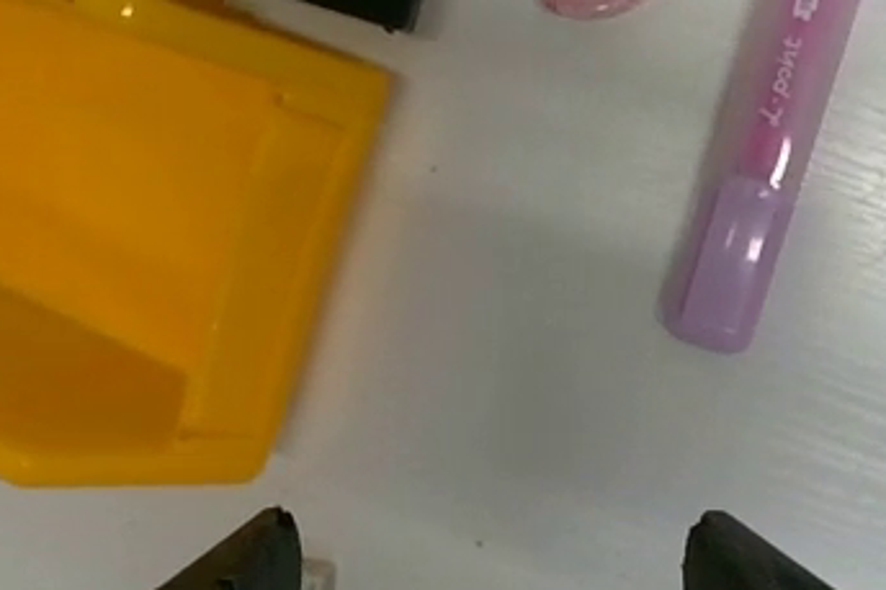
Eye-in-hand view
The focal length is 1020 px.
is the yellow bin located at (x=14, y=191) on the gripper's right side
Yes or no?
no

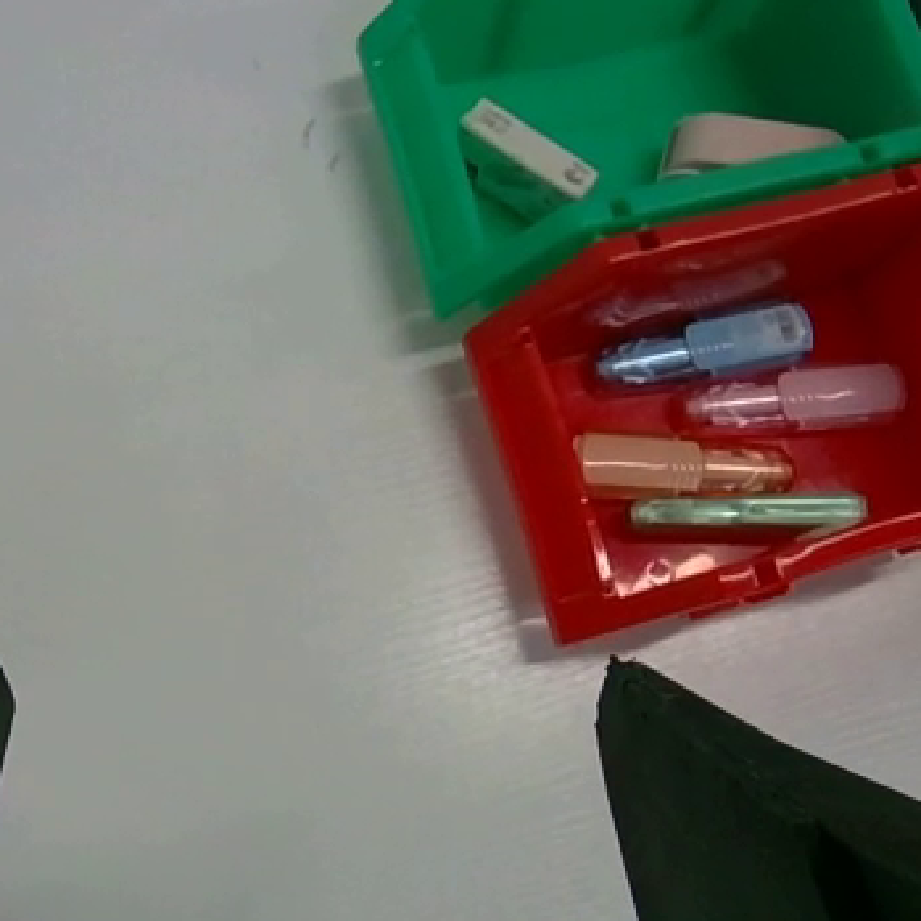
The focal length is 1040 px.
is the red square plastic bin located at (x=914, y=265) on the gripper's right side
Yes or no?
yes

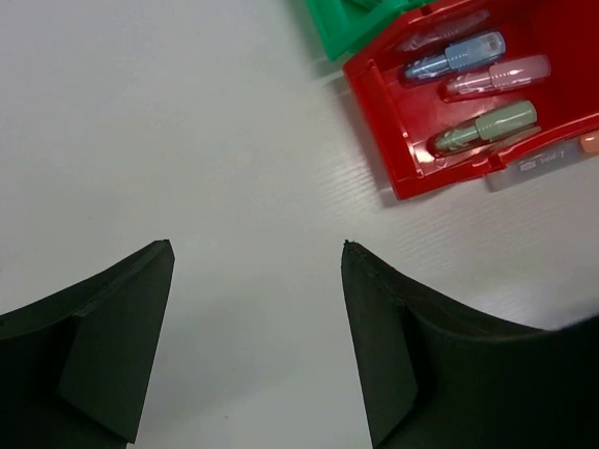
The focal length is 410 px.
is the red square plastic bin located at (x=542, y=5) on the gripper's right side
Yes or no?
yes

